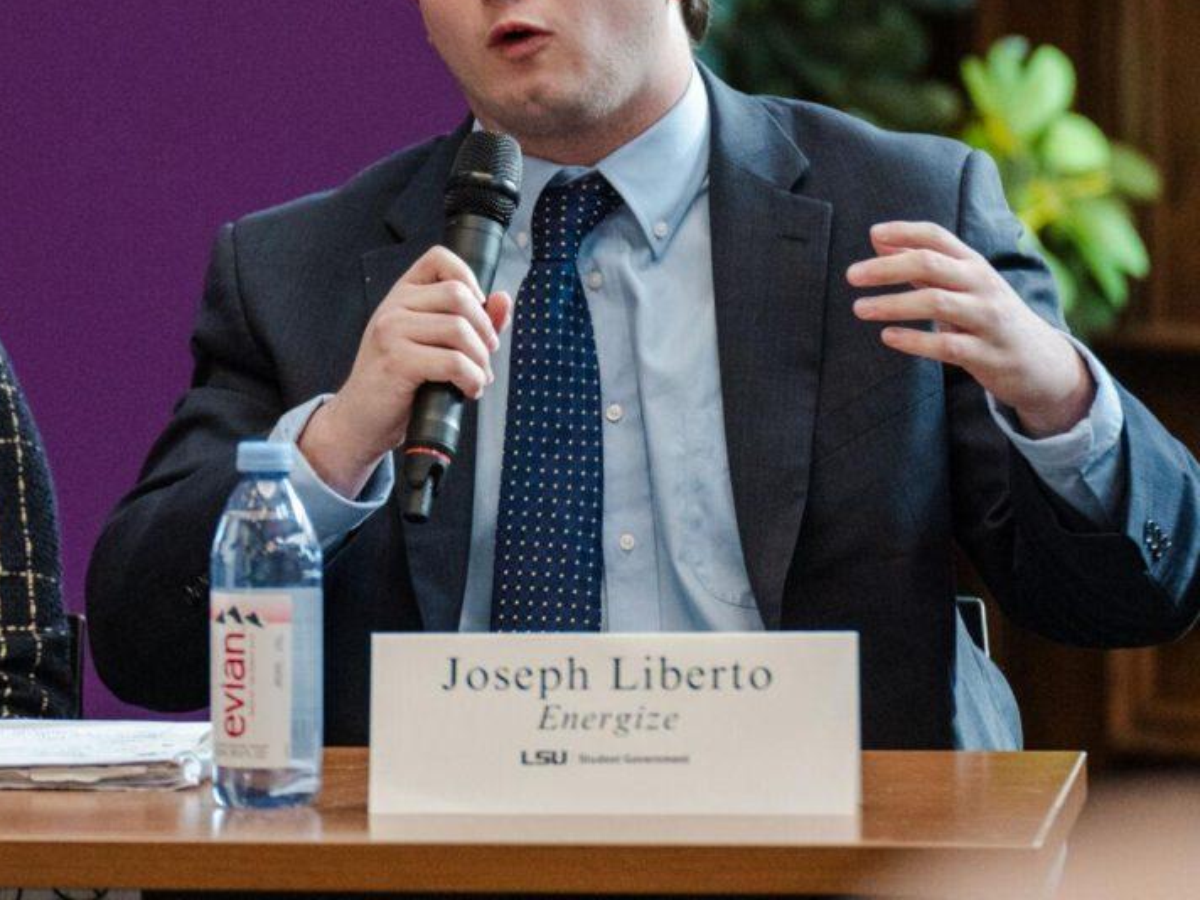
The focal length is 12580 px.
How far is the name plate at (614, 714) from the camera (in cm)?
730.4
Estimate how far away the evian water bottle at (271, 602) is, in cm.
737.0
